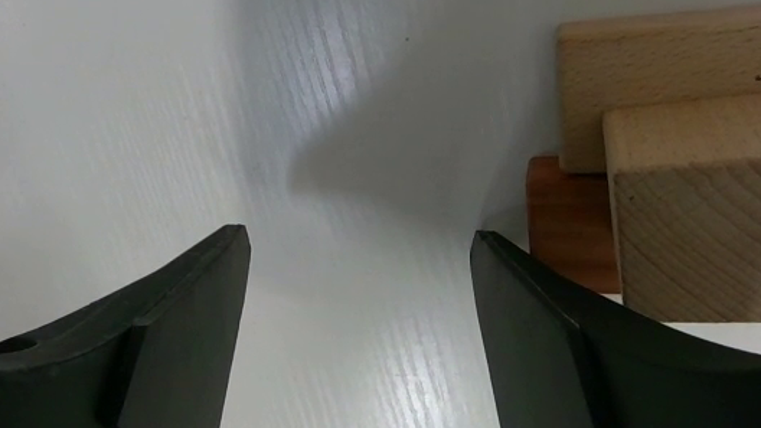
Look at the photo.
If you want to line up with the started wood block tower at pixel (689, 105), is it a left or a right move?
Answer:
Right.
